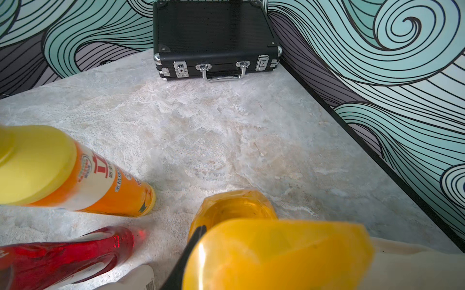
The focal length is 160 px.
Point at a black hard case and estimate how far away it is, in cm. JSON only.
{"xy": [218, 33], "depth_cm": 39.7}
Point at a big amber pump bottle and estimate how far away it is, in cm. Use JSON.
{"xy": [54, 173], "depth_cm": 10.9}
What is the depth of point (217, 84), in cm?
41.6
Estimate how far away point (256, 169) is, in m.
0.34
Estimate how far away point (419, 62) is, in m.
0.28
